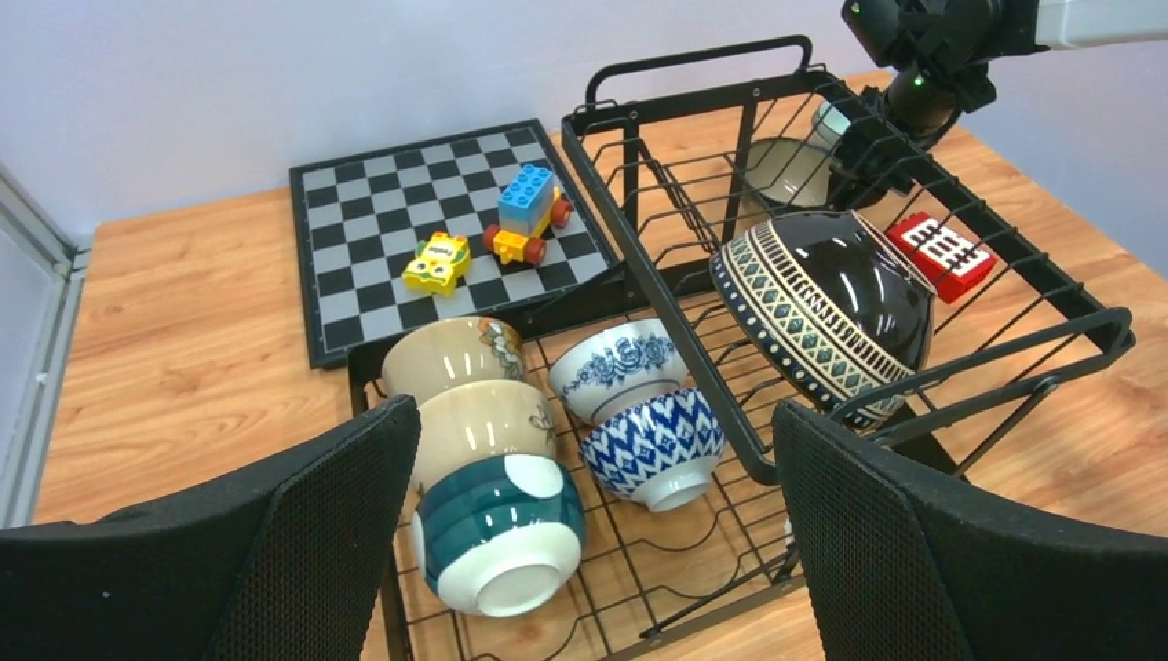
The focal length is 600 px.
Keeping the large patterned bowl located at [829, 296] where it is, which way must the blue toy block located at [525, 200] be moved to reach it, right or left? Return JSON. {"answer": "right"}
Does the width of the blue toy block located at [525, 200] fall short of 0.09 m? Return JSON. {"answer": true}
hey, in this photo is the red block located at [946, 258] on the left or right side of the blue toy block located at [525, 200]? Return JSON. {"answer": "right"}
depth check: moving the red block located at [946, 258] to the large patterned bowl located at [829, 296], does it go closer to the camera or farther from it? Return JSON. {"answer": "closer"}
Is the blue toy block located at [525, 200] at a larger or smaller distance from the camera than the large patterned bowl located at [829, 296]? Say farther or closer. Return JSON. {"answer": "farther"}
